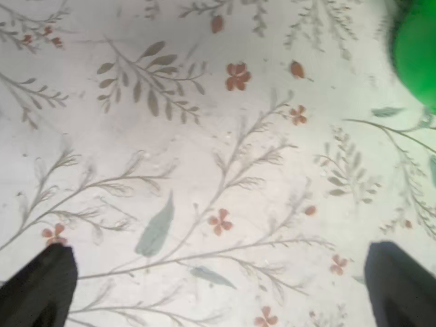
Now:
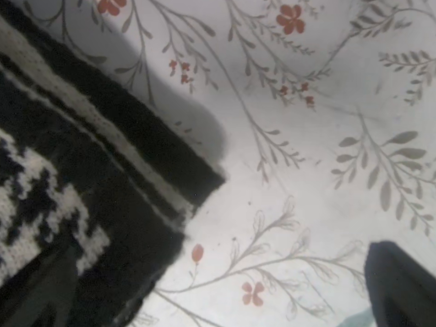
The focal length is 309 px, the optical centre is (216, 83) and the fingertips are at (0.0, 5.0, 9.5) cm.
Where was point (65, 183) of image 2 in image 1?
out of view
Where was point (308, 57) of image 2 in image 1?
[43, 2]
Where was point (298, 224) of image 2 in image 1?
[80, 156]
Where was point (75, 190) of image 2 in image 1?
out of view
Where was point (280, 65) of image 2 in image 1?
[16, 16]
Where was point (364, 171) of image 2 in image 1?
[127, 89]
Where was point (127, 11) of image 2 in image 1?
out of view
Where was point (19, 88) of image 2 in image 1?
out of view
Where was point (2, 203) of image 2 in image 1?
out of view
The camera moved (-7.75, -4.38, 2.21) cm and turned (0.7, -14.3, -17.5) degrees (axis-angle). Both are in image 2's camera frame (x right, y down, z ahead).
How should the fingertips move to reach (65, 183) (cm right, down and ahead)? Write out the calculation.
In image 1: out of view, so can't triangulate
Estimated depth: about 10.5 cm
Right of the camera: about -5.1 cm
Down from the camera: about 3.2 cm
Offset = (right, down, depth) - fingertips = (-5.1, 3.2, 10.5) - (0.0, 5.0, 9.5) = (-5.1, -1.8, 1.0) cm
If I closed now, would that point be between the fingertips? no
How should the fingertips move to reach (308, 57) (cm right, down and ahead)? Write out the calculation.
In image 1: (43, 2)
Lens distortion: small
Corrected for the turn = (43, 2) rotated by (-0.7, 14.3, 17.5) degrees = (161, -20)
Shift in x = 161 - 308 = -147 px
Pixels from centre = 161 - 216 = -55 px
Depth = (focal length * move right - pixels from centre * move ahead) / shift = (309 * (-7.75) - (-55) * 2.21) / (-147) = (-2394.75 - (-121.55)) / (-147) = -2273.2 / (-147) = 15.5 cm
Right of the camera = (x - centre x) * depth / focal length = (308 - 216) * 15.5 / 309 = 4.6 cm
Down from the camera = (y - centre y) * depth / focal length = (57 - 83) * 15.5 / 309 = -1.3 cm
Offset = (right, down, depth) - fingertips = (4.6, -1.3, 15.5) - (0.0, 5.0, 9.5) = (4.6, -6.3, 6.0) cm
If I closed now, would that point be between the fingertips? no
